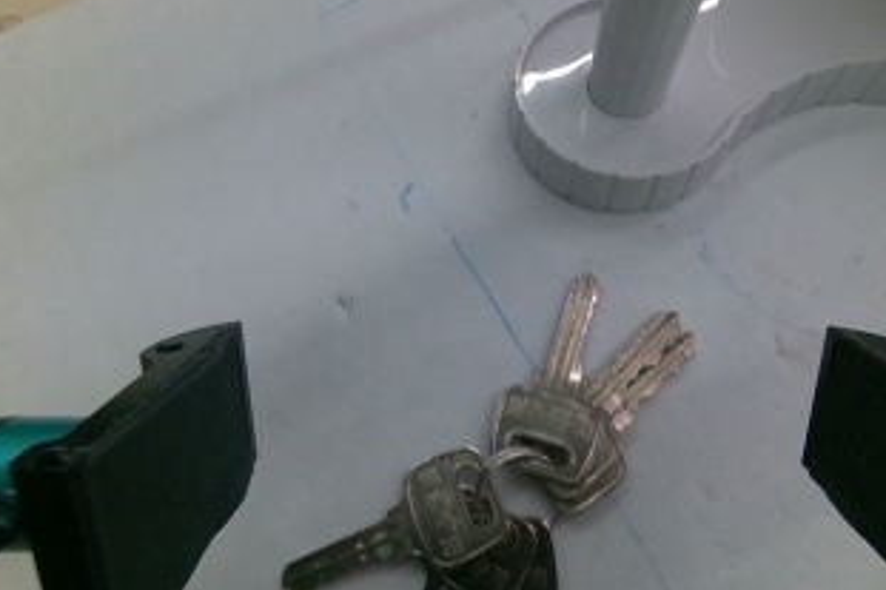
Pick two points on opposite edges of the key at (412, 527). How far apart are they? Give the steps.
Real span ≈ 4.9 cm
Endpoints: (289, 589), (491, 488)
Apparent span = √((491 - 289)² + (589 - 488)²) = 226 px
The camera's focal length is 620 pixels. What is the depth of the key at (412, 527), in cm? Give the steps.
Distance from the camera = focal length · real span / apparent span = 620 · 4.9 / 226 = 13.4 cm
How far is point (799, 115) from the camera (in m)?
0.166
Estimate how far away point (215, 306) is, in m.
0.155
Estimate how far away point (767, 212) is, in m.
0.157
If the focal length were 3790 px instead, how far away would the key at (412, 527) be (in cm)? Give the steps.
Distance from the camera = focal length · real span / apparent span = 3790 · 4.9 / 226 = 82.2 cm
